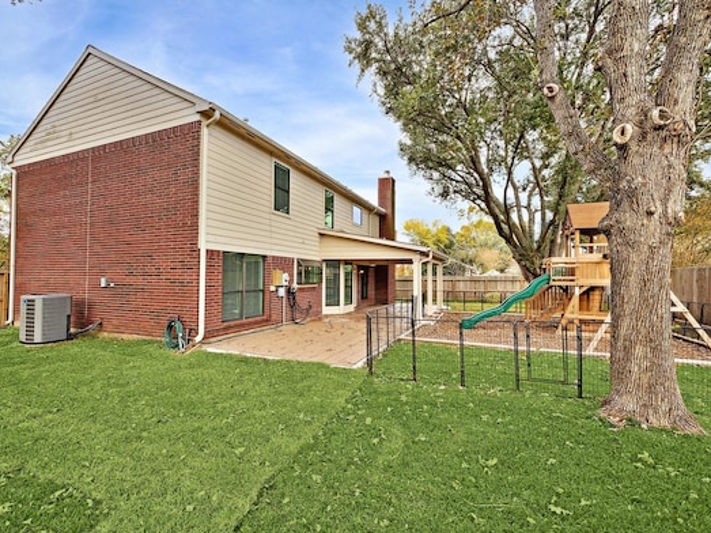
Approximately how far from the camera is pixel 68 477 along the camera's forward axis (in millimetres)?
2715

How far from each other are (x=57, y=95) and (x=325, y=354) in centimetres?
1003

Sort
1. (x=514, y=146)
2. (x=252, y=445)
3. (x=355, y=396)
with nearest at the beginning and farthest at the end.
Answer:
(x=252, y=445) → (x=355, y=396) → (x=514, y=146)

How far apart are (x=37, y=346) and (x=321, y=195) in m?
9.57

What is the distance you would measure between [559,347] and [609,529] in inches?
275

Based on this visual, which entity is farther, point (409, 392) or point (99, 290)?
point (99, 290)

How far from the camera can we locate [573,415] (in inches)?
177

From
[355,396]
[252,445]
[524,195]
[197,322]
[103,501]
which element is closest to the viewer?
[103,501]

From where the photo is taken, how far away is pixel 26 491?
2.51m

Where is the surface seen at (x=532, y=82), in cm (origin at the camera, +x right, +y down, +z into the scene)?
(482, -510, 1065)

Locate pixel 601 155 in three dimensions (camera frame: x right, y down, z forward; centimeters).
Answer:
(287, -130, 460)

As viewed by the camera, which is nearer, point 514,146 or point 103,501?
point 103,501

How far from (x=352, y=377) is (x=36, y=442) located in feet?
12.9

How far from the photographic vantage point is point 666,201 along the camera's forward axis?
13.8 feet

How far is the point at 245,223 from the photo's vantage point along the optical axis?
9.15 meters

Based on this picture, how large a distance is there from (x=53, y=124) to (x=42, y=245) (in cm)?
336

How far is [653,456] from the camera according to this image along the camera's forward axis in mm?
3521

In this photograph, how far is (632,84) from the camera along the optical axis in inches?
172

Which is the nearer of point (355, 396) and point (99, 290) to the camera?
point (355, 396)

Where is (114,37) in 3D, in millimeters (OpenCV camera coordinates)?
(-6990, -6620, 9991)

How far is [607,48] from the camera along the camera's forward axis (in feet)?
15.0

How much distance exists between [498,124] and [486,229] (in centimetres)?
3183

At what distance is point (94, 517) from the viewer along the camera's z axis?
7.48 feet
